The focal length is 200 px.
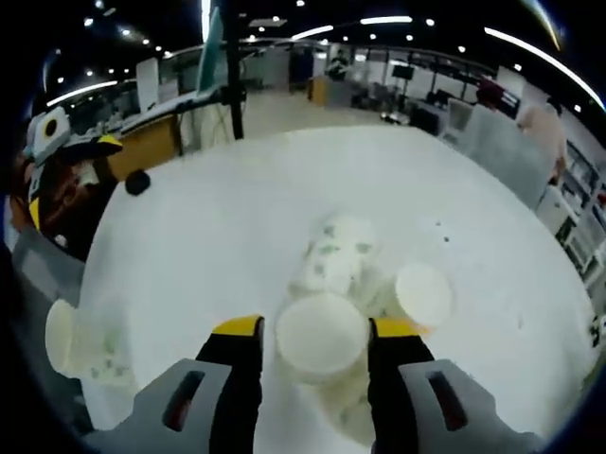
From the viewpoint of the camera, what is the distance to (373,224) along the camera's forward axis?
276mm

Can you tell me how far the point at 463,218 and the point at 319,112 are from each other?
4354 mm

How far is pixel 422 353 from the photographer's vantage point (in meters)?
0.067

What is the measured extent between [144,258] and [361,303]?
285 millimetres

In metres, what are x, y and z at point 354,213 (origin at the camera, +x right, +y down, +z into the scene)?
(0.061, -0.026, 0.290)

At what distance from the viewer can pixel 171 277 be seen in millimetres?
192

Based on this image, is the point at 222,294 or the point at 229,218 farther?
the point at 229,218

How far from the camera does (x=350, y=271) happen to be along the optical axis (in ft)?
0.510

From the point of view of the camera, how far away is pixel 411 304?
0.105m

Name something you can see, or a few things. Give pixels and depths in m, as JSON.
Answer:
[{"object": "white table", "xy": [237, 217], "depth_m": 0.271}]

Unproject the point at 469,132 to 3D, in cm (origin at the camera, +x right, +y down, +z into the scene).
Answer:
(136.0, -85.4, 119.8)

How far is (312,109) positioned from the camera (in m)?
4.021

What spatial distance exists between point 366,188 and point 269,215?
17.7 cm

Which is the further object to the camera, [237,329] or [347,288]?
[347,288]

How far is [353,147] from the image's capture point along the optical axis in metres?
0.483

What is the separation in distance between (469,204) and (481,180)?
0.855 feet

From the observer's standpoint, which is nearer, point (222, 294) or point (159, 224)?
point (222, 294)

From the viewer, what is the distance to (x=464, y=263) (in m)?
0.232
